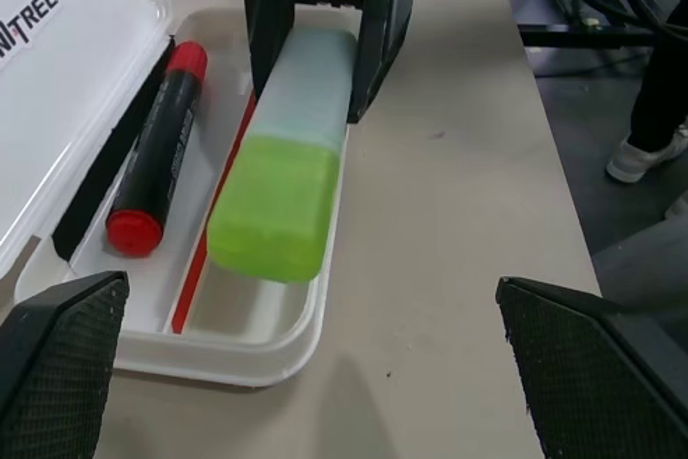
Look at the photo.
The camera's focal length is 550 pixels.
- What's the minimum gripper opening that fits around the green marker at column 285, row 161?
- 1.1 in
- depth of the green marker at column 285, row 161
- 5.5 in
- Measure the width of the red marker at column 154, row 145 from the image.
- 0.7 in
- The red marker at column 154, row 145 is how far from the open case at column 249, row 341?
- 3.3 in
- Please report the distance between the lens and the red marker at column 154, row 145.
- 7.9 in
